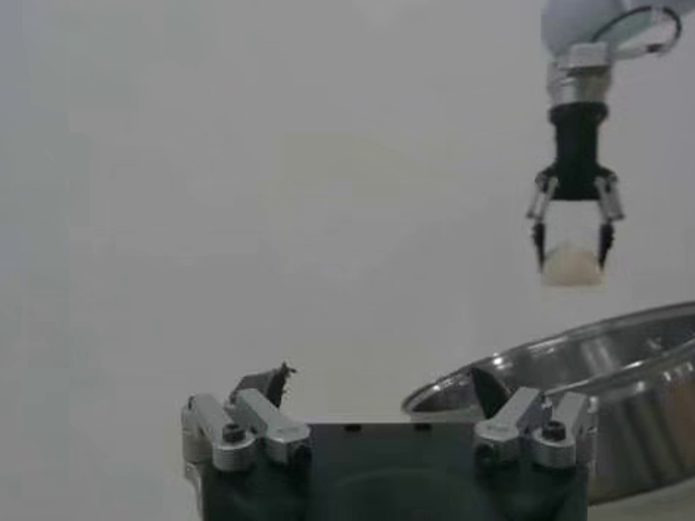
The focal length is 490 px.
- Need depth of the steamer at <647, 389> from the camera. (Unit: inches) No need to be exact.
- 12 inches.
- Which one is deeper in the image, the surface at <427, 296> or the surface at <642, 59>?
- The surface at <642, 59>.
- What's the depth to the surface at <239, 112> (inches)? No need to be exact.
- 30 inches.
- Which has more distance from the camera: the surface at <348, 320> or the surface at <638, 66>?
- The surface at <638, 66>.
